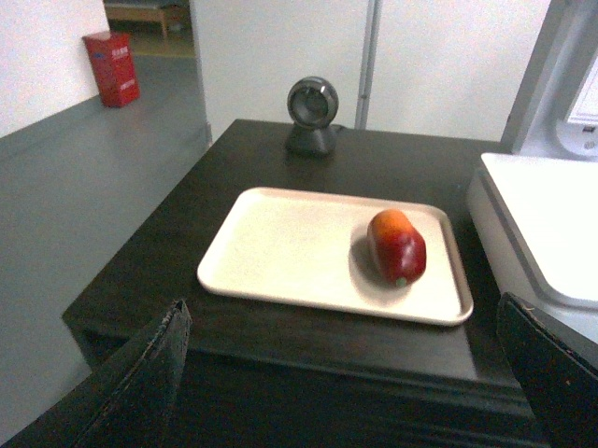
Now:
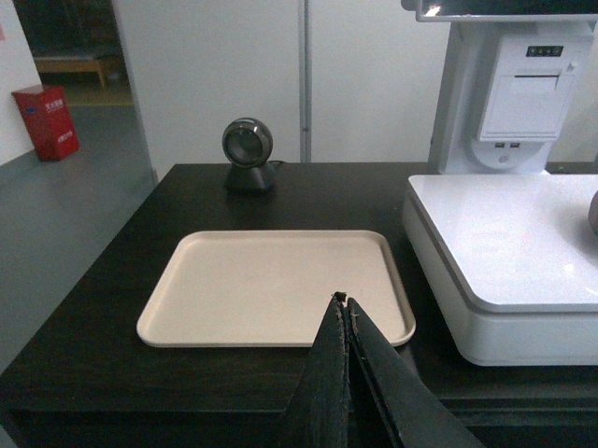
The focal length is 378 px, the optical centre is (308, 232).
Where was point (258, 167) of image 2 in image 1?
[321, 129]
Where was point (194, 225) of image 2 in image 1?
[253, 181]
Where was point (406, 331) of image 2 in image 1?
[462, 312]
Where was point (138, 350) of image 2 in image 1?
[198, 294]
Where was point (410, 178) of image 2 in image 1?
[483, 156]
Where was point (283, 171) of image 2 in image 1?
[344, 136]
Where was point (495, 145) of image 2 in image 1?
[584, 128]
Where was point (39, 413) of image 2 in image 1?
[109, 336]
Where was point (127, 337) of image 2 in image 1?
[188, 280]
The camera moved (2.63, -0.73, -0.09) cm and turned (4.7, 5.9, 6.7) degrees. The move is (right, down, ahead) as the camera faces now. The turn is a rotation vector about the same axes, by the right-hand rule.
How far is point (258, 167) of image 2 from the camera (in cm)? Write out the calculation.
Same point in image 1: (321, 129)
Lens distortion: small
Corrected for the turn = (321, 129) rotated by (-4.7, -5.9, -6.7) degrees = (272, 163)
Parallax in x = 272 − 258 = 14 px
Pixels from centre = 272 − 308 = -36 px
Depth = (focal length × move right − pixels from centre × move ahead) ÷ parallax = (378 × 2.63 − (-36) × (-0.09)) ÷ 14 = (994.14 − 3.24) ÷ 14 = 990.9 ÷ 14 = 70.8 cm
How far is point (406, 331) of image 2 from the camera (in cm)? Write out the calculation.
Same point in image 1: (462, 312)
Lens distortion: small
Corrected for the turn = (462, 312) rotated by (-4.7, -5.9, -6.7) degrees = (431, 325)
Parallax in x = 431 − 406 = 25 px
Pixels from centre = 431 − 308 = 123 px
Depth = (focal length × move right − pixels from centre × move ahead) ÷ parallax = (378 × 2.63 − 123 × (-0.09)) ÷ 25 = (994.14 − (-11.07)) ÷ 25 = 1005.21 ÷ 25 = 40.2 cm
